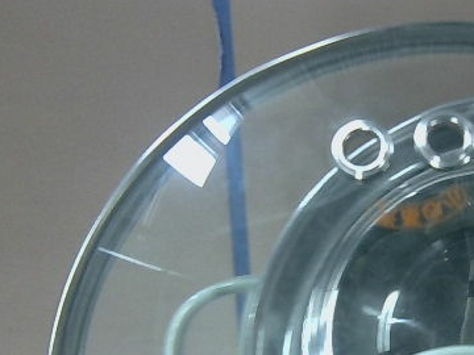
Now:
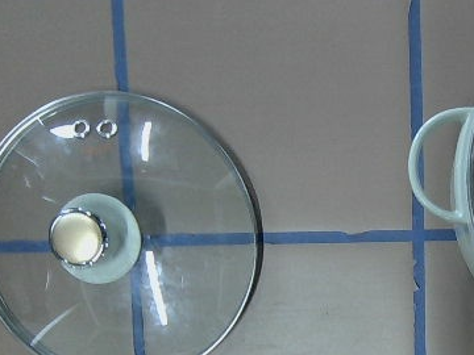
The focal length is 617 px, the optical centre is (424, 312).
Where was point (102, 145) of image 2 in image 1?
out of view
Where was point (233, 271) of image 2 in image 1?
out of view
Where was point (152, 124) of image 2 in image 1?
out of view
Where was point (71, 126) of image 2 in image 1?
out of view
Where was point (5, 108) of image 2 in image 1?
out of view
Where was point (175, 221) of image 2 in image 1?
out of view
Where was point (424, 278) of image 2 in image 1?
out of view
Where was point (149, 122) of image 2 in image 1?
out of view
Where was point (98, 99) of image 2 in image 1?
out of view
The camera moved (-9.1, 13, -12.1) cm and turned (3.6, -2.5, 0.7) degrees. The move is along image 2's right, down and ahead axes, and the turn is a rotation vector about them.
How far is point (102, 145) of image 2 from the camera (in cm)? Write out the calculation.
In image 1: out of view, so can't triangulate
Depth: about 50.4 cm
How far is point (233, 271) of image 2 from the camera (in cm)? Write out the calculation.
In image 1: out of view, so can't triangulate
Depth: about 51.5 cm
